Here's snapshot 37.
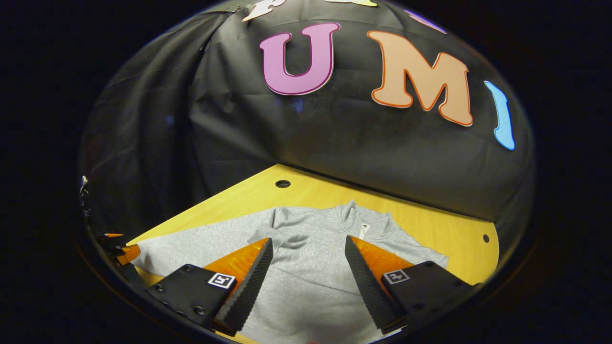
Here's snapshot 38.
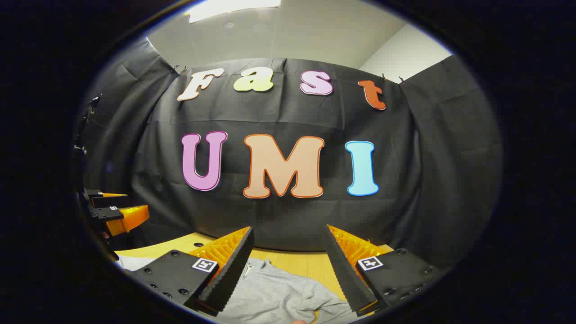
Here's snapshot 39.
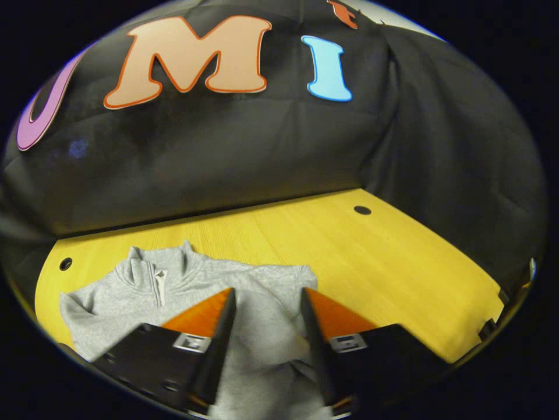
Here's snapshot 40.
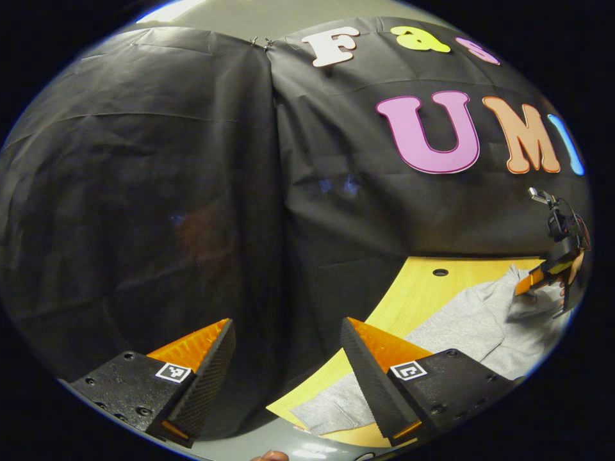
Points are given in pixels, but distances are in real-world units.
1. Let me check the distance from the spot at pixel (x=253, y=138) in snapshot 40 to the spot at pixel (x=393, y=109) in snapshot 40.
494 millimetres or so.
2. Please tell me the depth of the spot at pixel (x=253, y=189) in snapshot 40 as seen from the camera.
Around 553 millimetres.
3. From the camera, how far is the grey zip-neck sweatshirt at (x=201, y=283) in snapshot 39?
Close to 257 millimetres.
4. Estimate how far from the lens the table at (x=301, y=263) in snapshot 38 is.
Approximately 485 millimetres.
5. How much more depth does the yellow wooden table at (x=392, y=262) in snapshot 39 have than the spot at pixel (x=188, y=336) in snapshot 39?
Just about 282 millimetres.
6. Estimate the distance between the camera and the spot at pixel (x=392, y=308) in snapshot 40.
Maybe 453 millimetres.
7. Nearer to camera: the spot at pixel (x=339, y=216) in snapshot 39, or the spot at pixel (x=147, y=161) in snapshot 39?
The spot at pixel (x=147, y=161) in snapshot 39, it seems.
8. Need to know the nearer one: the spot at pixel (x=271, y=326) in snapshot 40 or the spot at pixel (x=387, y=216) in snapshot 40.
The spot at pixel (x=271, y=326) in snapshot 40, I think.
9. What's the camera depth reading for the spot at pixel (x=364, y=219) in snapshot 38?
576 millimetres, roughly.
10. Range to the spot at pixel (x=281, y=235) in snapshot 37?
291 millimetres.
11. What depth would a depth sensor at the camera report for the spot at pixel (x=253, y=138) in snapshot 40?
560 millimetres.
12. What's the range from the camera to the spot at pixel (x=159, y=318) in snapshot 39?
It's roughly 173 millimetres from the lens.
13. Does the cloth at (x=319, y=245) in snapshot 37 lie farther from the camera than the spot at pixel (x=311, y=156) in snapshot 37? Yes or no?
no
